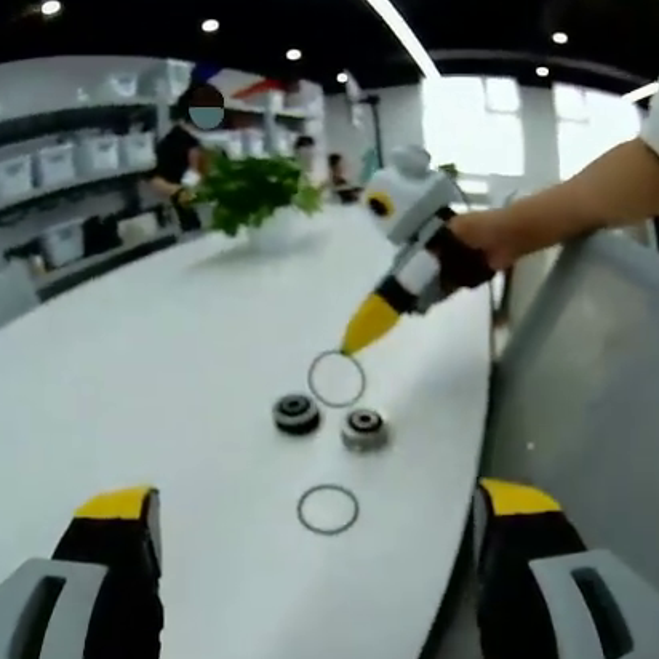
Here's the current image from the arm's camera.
Q1. how wide the small metal wheel seen at (295,411) is? Answer in m.
A1. 0.040

Q2. Which is nearer to the camera, would you say: the green plant seen at (245,187) or the small metal wheel seen at (295,411)?
A2. small metal wheel

